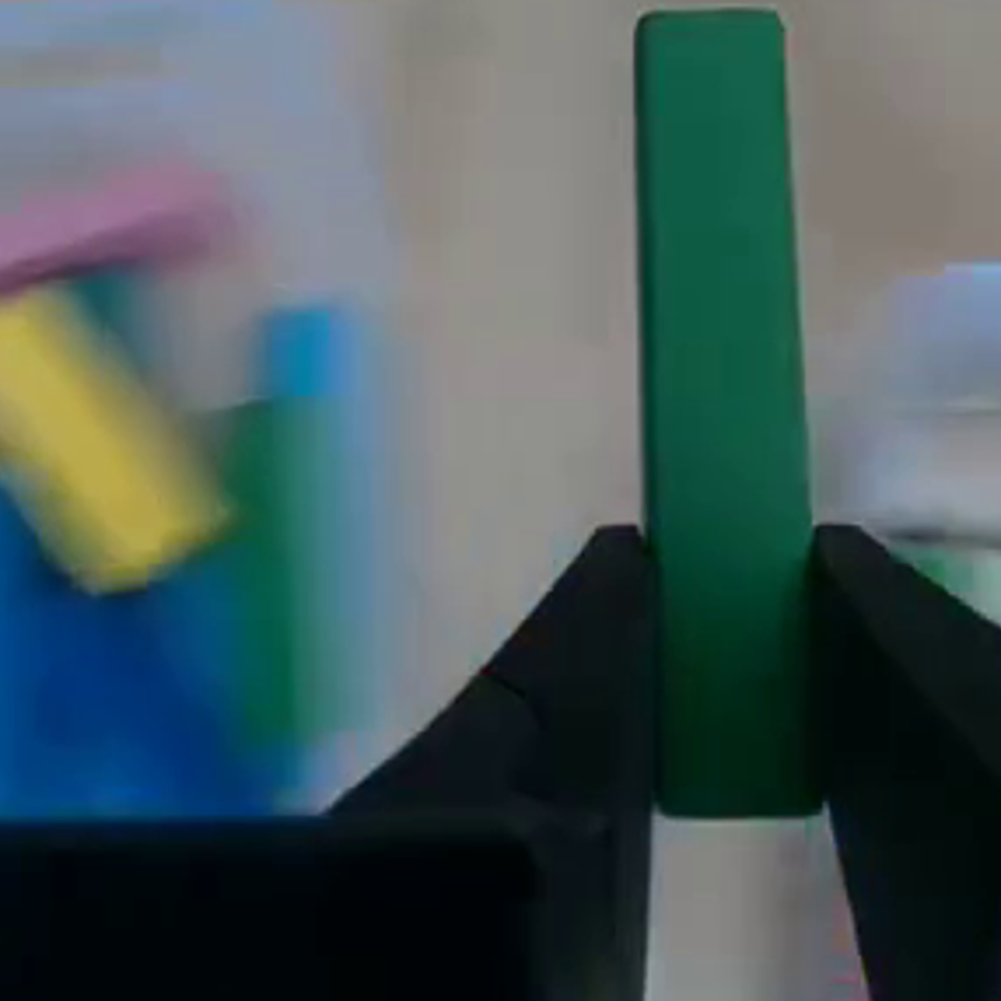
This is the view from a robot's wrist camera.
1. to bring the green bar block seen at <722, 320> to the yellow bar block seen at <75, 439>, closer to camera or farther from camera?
Farther.
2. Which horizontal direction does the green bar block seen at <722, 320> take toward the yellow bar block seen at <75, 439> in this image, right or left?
Left.
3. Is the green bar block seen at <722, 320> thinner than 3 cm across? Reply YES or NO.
YES.
